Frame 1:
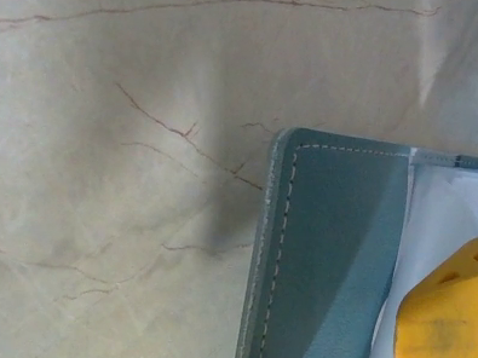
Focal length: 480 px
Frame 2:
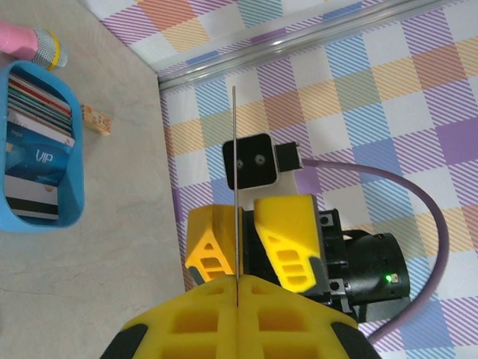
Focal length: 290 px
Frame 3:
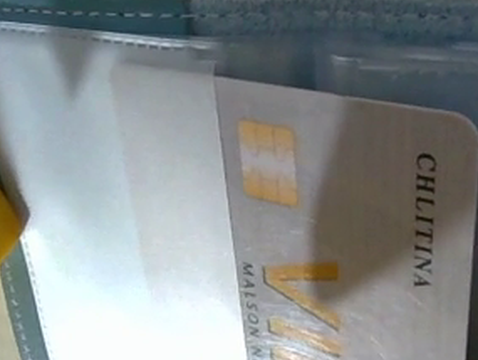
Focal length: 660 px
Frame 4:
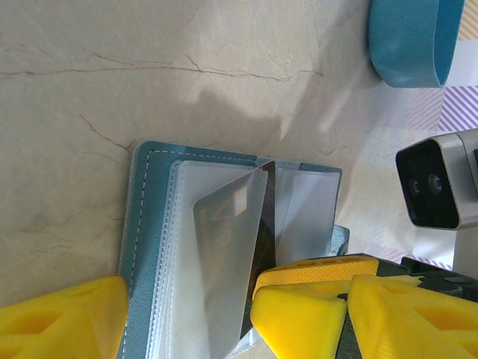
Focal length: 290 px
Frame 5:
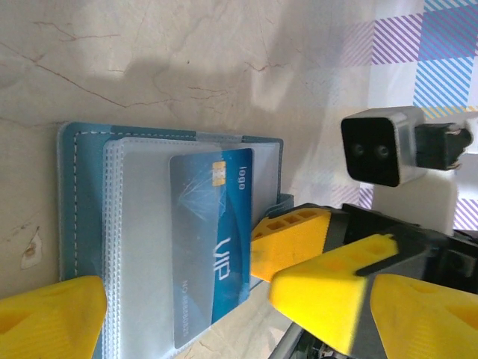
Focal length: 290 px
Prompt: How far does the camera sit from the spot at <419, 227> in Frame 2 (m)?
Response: The range from the camera to the spot at <419, 227> in Frame 2 is 0.628 m.

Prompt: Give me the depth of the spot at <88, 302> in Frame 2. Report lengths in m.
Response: The z-distance from the camera to the spot at <88, 302> in Frame 2 is 0.388 m.

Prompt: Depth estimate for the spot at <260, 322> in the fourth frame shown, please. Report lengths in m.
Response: Judging by eye, the spot at <260, 322> in the fourth frame shown is 0.116 m from the camera.

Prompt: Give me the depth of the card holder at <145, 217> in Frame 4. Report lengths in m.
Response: From the lens, the card holder at <145, 217> in Frame 4 is about 0.092 m away.

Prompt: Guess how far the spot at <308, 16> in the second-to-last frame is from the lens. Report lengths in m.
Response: Looking through the camera, the spot at <308, 16> in the second-to-last frame is about 0.154 m away.

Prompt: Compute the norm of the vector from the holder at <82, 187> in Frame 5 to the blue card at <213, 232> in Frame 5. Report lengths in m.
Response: From the holder at <82, 187> in Frame 5 to the blue card at <213, 232> in Frame 5 it is 0.065 m.

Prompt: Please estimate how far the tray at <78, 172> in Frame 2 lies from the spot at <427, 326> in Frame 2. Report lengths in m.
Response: The direct distance between the tray at <78, 172> in Frame 2 and the spot at <427, 326> in Frame 2 works out to 0.712 m.

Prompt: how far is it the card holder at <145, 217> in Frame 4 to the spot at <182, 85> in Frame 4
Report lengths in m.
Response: The distance separating the card holder at <145, 217> in Frame 4 and the spot at <182, 85> in Frame 4 is roughly 0.047 m.

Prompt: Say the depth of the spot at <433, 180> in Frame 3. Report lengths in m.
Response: The range from the camera to the spot at <433, 180> in Frame 3 is 0.073 m.

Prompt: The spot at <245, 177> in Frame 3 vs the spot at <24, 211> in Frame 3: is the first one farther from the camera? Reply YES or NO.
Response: NO

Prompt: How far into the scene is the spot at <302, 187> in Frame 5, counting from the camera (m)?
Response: From the lens, the spot at <302, 187> in Frame 5 is about 0.284 m away.

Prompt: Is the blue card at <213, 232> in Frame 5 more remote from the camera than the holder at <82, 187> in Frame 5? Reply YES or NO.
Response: YES

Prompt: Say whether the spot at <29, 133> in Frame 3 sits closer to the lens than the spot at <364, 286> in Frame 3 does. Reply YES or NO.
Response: NO

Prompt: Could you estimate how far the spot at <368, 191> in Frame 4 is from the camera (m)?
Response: Seen from the camera, the spot at <368, 191> in Frame 4 lies at a depth of 0.280 m.

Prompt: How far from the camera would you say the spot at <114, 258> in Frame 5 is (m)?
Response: The spot at <114, 258> in Frame 5 sits 0.096 m from the camera.

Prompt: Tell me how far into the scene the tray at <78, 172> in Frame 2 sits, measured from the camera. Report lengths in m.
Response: Seen from the camera, the tray at <78, 172> in Frame 2 lies at a depth of 0.368 m.

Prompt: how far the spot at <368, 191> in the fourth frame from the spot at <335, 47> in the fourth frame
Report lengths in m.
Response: The estimated distance from the spot at <335, 47> in the fourth frame to the spot at <368, 191> in the fourth frame is 0.150 m.

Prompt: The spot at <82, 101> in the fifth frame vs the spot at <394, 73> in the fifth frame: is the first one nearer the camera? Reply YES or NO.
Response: YES

